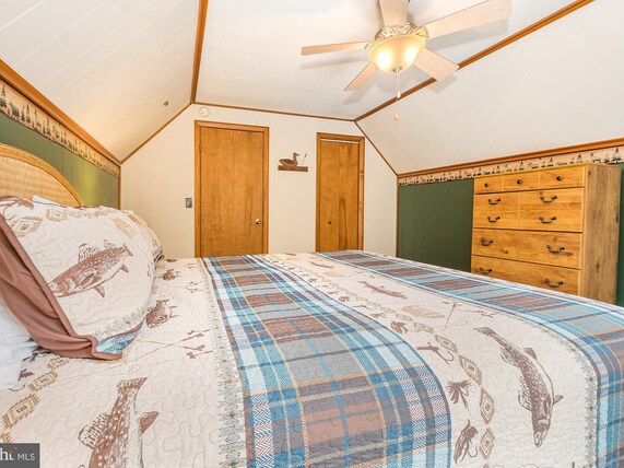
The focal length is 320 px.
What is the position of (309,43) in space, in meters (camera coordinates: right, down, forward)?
(-0.02, -1.48, 2.45)

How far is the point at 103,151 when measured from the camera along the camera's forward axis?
8.82 feet

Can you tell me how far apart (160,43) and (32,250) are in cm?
186

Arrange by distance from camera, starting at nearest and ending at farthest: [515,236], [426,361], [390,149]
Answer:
1. [426,361]
2. [515,236]
3. [390,149]

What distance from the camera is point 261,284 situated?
1.46 meters

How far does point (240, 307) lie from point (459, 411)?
2.36ft

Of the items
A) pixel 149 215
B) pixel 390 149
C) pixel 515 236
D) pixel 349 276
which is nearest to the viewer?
pixel 349 276

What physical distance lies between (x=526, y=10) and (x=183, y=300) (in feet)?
8.49

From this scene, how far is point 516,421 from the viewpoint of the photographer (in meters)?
0.72

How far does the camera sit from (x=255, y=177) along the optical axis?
392 cm

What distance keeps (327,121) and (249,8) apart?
88.0 inches

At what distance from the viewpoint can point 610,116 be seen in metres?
2.21

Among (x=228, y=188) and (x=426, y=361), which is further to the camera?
(x=228, y=188)

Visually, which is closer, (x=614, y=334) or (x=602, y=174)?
(x=614, y=334)

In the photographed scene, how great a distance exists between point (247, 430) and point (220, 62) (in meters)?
2.92

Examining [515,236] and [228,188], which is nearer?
[515,236]

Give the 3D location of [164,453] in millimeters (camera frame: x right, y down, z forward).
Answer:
(-244, 363, 524)

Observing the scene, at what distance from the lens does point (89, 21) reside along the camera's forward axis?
1.39 metres

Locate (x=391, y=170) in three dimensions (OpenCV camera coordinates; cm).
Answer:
(116, -93, 459)

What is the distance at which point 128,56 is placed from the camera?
1848 millimetres

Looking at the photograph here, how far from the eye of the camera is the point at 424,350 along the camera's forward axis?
0.78m

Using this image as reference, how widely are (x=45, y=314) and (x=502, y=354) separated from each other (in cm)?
107

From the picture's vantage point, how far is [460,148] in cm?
339
